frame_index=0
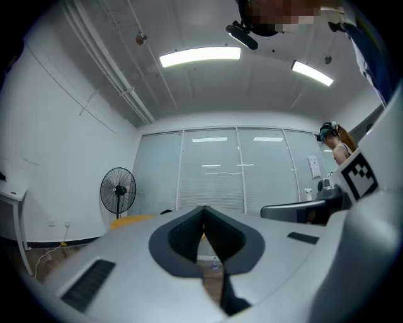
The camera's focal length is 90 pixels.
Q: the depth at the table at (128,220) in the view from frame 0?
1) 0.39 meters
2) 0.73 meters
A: 2
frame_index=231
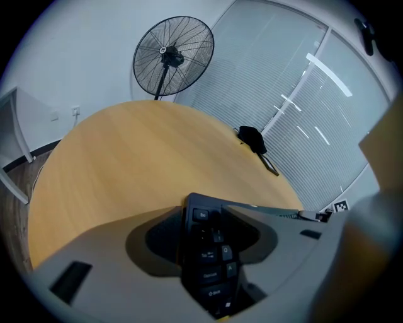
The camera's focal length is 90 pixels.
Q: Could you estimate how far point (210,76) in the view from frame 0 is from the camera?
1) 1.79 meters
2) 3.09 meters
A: 1
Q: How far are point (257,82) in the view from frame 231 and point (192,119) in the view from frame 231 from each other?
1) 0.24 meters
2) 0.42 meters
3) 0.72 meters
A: 3
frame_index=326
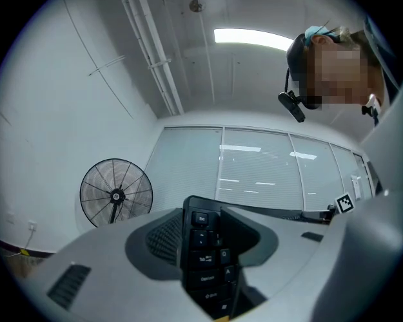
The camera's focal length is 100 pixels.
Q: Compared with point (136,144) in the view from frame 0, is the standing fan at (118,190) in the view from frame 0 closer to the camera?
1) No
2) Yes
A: 2
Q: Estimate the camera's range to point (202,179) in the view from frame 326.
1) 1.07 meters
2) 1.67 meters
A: 1
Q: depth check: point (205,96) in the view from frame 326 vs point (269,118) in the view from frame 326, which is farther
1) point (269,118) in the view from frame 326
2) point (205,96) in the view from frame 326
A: 2
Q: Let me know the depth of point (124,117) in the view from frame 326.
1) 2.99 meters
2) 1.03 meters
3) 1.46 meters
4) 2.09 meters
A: 2
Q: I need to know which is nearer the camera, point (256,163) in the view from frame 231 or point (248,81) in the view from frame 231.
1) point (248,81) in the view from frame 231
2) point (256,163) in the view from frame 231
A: 2
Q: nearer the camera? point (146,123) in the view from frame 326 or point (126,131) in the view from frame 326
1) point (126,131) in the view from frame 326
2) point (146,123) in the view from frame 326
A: 1
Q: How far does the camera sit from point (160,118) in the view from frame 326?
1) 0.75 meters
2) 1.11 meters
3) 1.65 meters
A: 3
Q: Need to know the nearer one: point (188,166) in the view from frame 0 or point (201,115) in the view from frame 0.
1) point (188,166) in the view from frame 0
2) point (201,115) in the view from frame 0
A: 1
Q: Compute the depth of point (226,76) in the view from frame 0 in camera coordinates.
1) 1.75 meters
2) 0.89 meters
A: 1
